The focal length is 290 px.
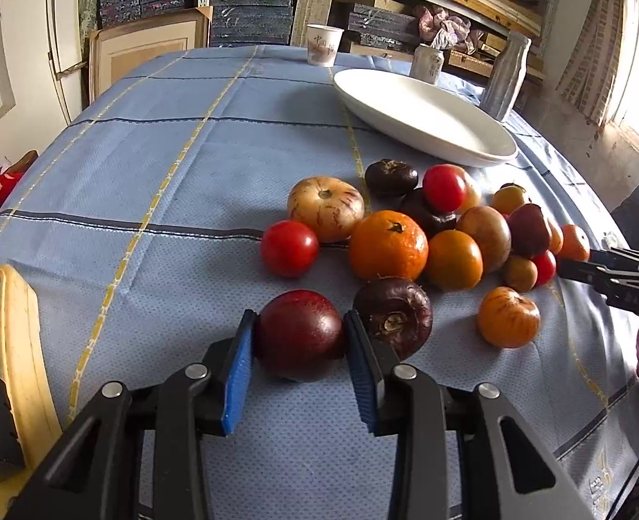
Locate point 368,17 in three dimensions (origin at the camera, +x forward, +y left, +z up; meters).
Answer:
(0.976, -0.259, 1.140)

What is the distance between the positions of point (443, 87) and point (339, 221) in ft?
2.016

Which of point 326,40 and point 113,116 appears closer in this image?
point 113,116

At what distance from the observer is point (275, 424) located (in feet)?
0.350

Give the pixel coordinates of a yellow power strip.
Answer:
(12, 341)

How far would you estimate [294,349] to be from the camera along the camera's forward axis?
10.0 cm

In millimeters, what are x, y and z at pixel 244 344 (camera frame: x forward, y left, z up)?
(93, 25, -29)

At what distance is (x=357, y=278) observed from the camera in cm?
16.5

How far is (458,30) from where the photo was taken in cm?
95.1

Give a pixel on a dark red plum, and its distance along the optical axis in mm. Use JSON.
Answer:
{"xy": [298, 335], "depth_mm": 100}

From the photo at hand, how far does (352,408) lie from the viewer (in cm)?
11.6

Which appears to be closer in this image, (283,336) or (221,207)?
(283,336)

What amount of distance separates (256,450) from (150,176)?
0.209 meters

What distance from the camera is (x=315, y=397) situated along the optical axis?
0.118 meters

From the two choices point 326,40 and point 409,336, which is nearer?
point 409,336

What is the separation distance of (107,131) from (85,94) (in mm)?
1374

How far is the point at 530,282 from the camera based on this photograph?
16.5 cm

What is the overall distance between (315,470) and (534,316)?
0.139 metres

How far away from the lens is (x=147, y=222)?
0.167m

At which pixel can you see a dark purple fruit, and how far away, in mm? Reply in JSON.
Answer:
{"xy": [393, 313], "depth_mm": 125}
